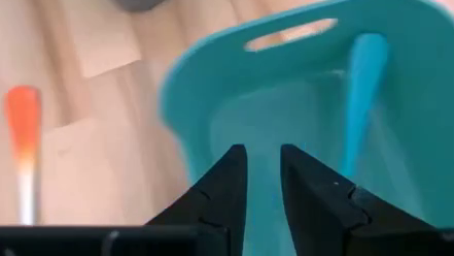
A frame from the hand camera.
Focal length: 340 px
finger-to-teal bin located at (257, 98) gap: 114 millimeters
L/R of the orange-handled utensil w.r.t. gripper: left
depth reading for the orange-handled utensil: 219 millimeters
